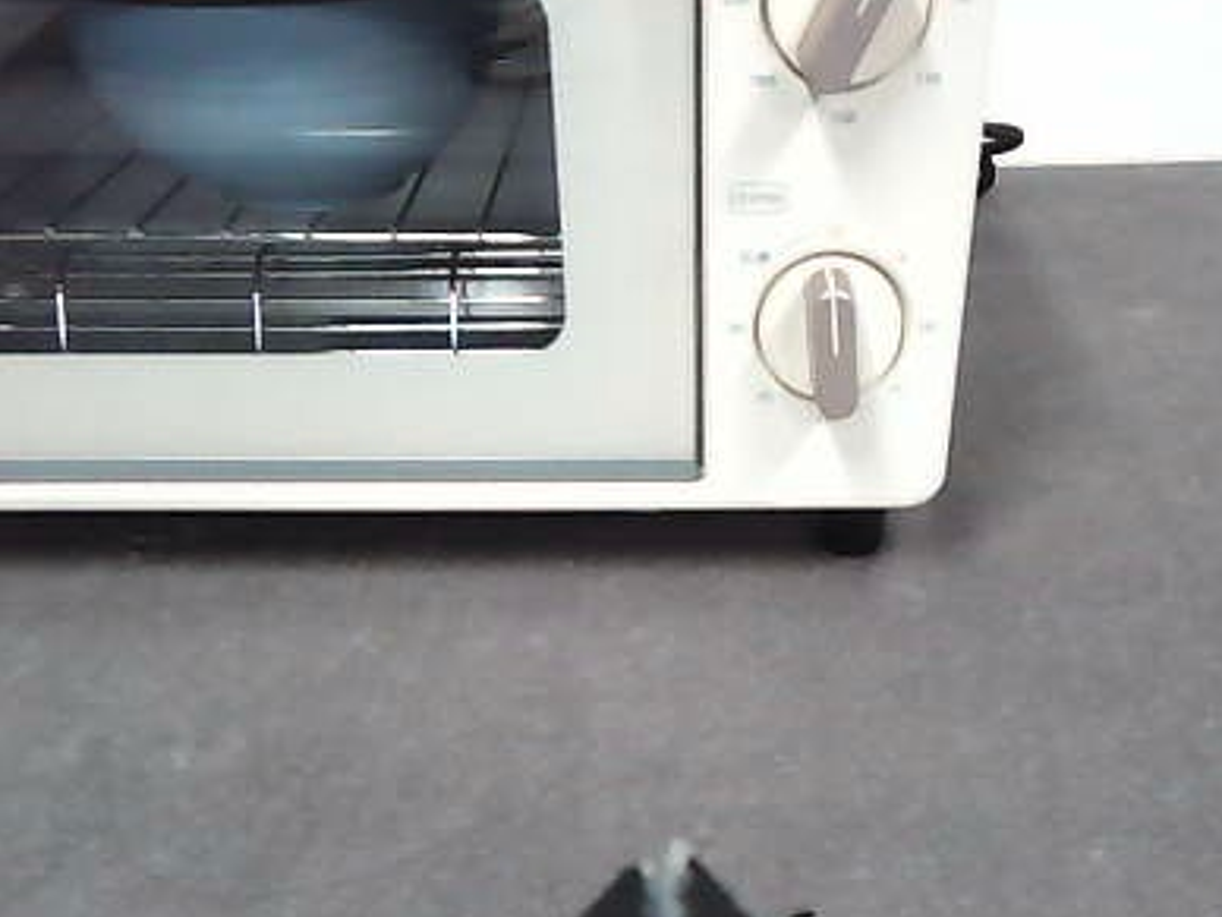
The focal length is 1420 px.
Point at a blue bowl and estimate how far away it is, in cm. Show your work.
Position in the image: (281, 99)
Endpoints: (279, 2), (288, 206)
Span in pixels = sqrt((288 - 279)**2 + (206 - 2)**2) = 204 px
Real span ~ 4.5 cm
Depth = focal length * real span / span in pixels = 1420 * 4.5 / 204 = 31.3 cm
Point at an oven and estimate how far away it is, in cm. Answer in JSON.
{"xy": [338, 225], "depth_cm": 34.0}
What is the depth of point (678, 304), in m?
0.348
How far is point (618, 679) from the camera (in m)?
0.356
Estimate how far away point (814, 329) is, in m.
0.340
